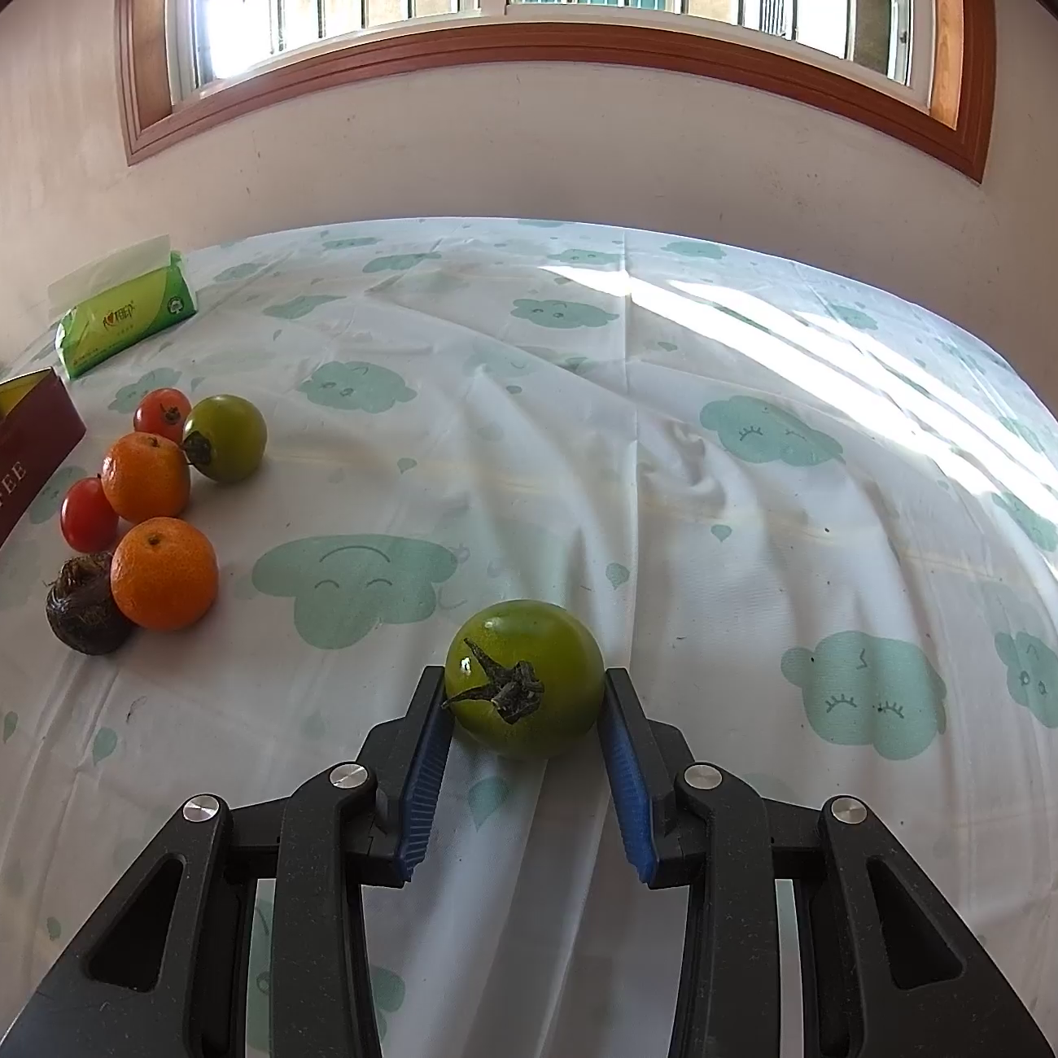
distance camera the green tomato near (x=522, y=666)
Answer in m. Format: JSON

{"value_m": 0.101}

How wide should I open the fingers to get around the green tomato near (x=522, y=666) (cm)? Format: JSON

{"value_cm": 3.5}

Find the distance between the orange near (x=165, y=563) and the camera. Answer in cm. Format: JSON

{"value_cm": 12.3}

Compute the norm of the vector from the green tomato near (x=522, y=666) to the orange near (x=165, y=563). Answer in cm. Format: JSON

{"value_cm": 11.1}

